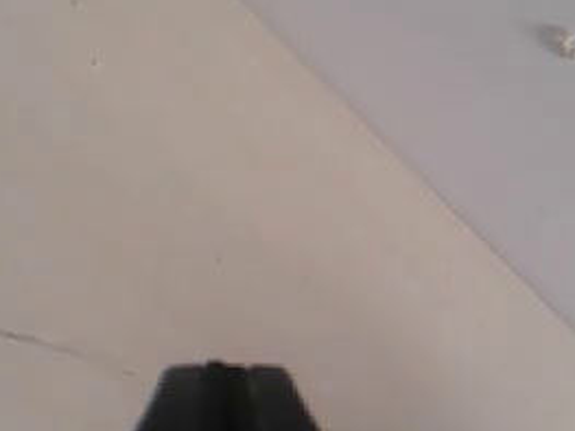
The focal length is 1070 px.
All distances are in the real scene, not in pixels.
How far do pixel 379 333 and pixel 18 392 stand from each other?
231 mm

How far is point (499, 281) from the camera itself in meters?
0.686

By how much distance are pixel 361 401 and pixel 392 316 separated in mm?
77

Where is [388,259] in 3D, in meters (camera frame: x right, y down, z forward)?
(0.054, 0.023, 0.588)

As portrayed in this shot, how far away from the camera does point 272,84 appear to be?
23.91 inches

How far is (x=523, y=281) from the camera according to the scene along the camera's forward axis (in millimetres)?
712

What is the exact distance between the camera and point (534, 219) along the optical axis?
69.0 cm

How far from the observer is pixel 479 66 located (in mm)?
640

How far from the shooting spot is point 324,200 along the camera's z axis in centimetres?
57.3

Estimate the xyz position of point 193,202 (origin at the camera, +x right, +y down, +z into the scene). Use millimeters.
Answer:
(-42, -6, 478)

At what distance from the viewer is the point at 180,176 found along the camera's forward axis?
1.586 feet

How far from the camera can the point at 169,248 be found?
0.447m

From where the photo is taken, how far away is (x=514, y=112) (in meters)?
0.653

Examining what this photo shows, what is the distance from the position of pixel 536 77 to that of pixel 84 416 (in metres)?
0.380

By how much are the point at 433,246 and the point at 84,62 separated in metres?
0.257

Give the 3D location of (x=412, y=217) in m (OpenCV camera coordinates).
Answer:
(0.074, 0.001, 0.644)

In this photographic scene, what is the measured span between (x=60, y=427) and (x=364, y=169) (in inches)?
12.68

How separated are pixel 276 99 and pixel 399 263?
0.371ft
